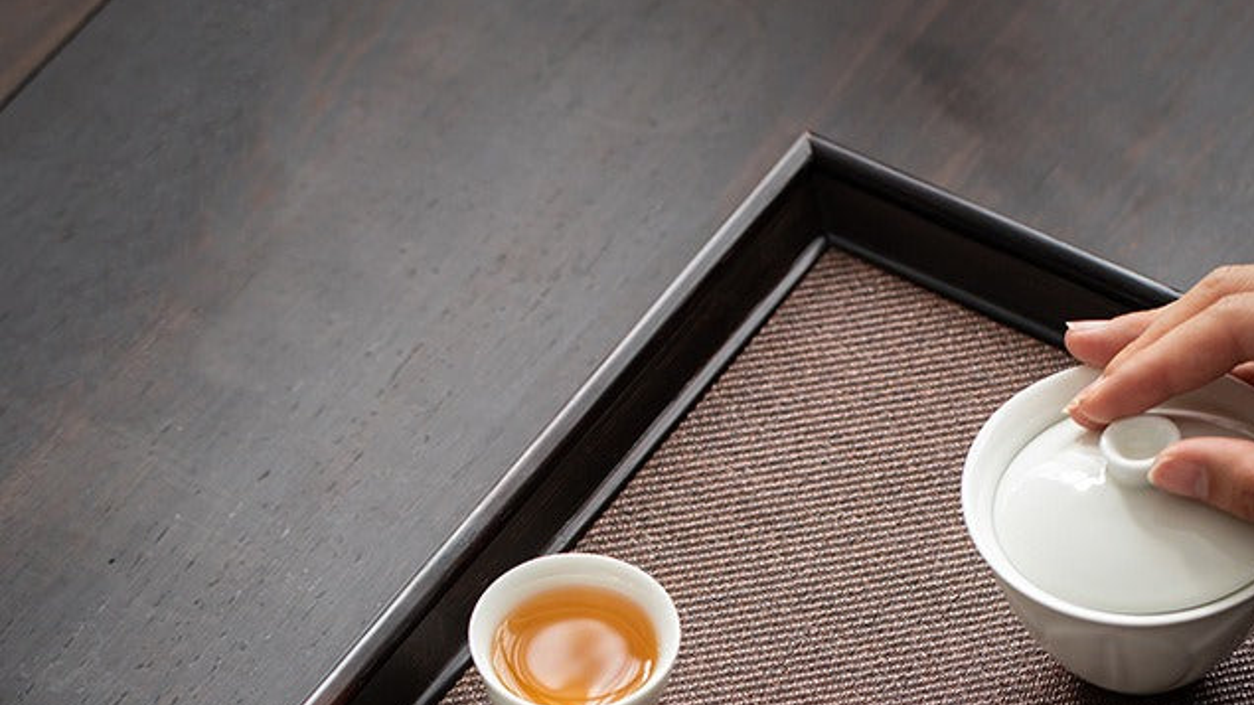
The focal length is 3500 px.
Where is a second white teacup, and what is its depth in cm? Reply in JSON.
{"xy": [567, 644], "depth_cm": 103.0}
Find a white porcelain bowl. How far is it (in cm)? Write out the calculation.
Position in the image: (1134, 549)
Edge pixels: (996, 411), (1241, 640)
Span in pixels = sqrt((1241 - 996)^2 + (640 - 411)^2) = 335 px
Actual span: about 9.4 cm
Depth = focal length * actual span / span in pixels = 3500 * 9.4 / 335 = 98.2 cm
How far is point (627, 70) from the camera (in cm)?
122.0
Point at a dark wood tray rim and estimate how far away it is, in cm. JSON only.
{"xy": [548, 522], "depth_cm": 107.8}
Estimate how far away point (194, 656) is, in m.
1.08
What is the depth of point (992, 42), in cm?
122.6
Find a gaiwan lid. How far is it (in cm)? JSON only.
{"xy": [1126, 518], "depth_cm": 98.4}
